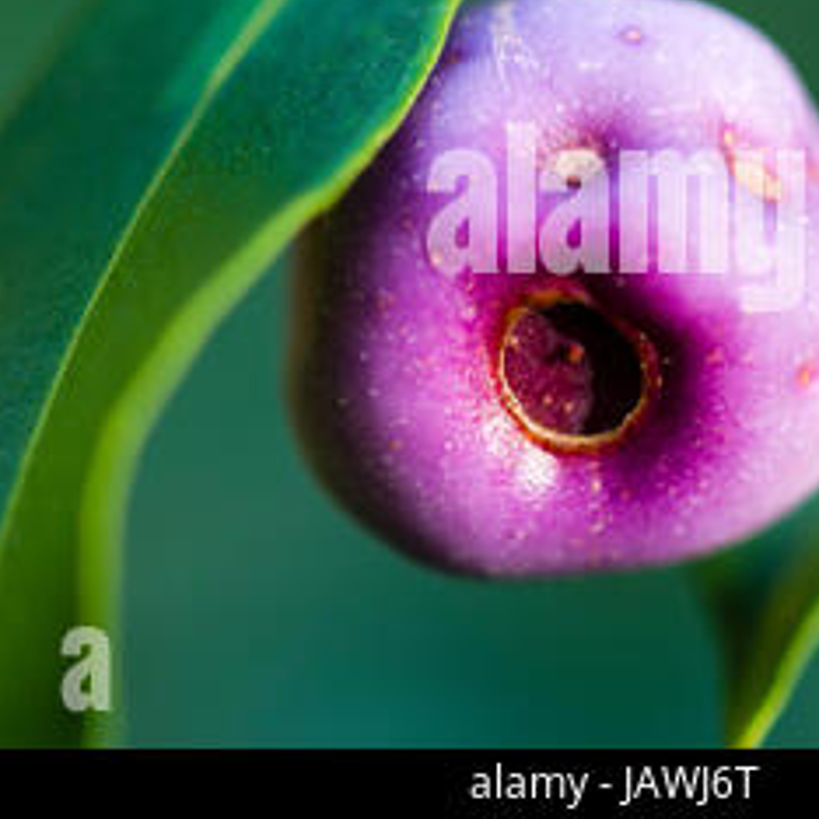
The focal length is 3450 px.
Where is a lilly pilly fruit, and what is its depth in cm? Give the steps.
Position in the image: (593, 295)
Edge pixels: (369, 519), (803, 92)
Apparent span = sqrt((803 - 369)**2 + (519 - 92)**2) = 609 px
Real span ~ 1.4 cm
Depth = focal length * real span / apparent span = 3450 * 1.4 / 609 = 7.9 cm
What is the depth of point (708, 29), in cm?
8.0
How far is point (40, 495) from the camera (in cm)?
7.2
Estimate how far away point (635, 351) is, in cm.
7.8
